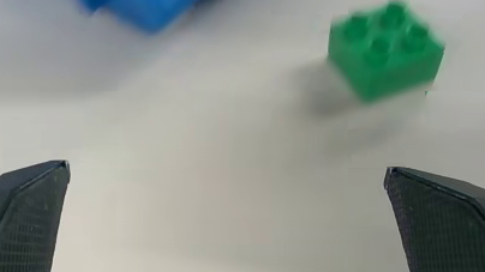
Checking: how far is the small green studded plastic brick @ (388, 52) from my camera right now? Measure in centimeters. 17.8 centimeters
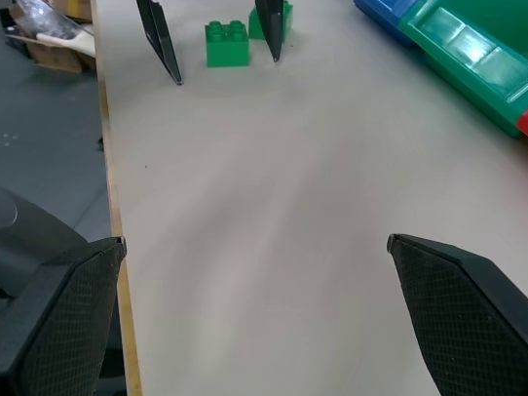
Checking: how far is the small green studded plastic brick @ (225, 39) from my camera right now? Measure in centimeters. 27.6 centimeters
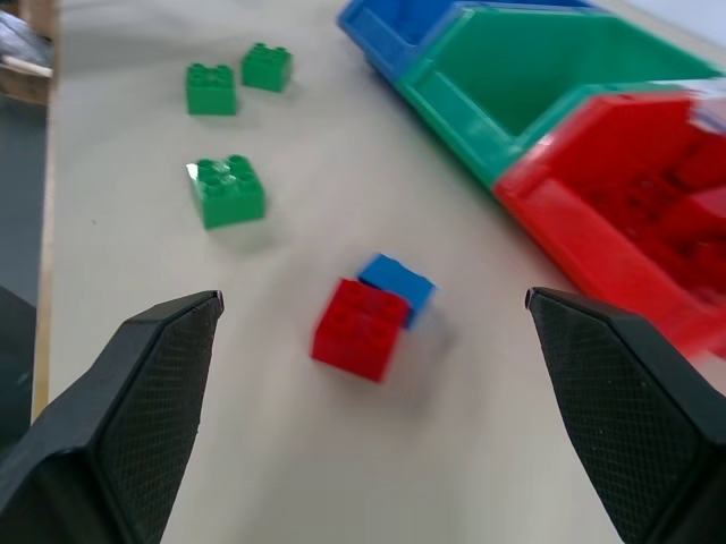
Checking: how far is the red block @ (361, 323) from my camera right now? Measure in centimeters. 16.8 centimeters
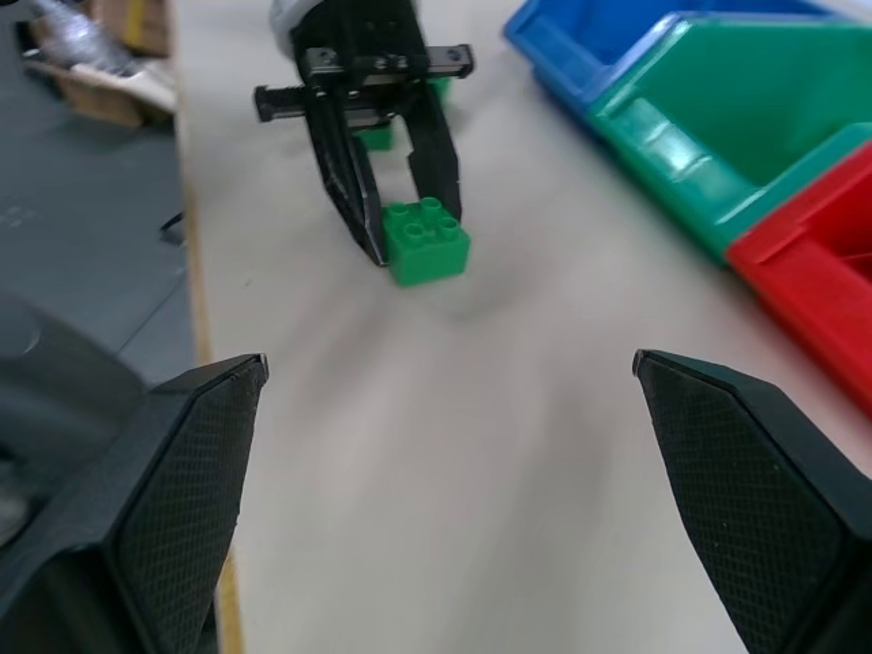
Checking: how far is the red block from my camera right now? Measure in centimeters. 21.2 centimeters
